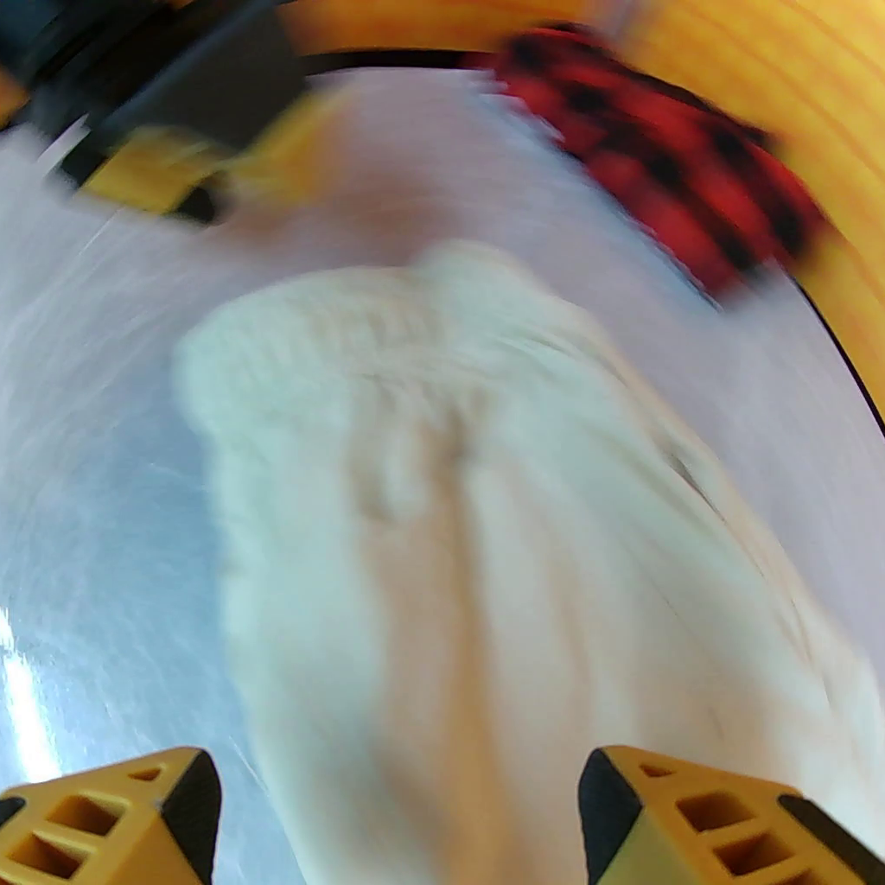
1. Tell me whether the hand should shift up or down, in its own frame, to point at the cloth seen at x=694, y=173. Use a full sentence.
In the gripper frame, the vertical direction toward the cloth seen at x=694, y=173 is up.
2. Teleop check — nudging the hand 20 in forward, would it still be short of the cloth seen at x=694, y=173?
no
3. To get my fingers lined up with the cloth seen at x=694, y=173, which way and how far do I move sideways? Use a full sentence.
Laterally, the cloth seen at x=694, y=173 lies away from the gripper tips by 204 mm right.
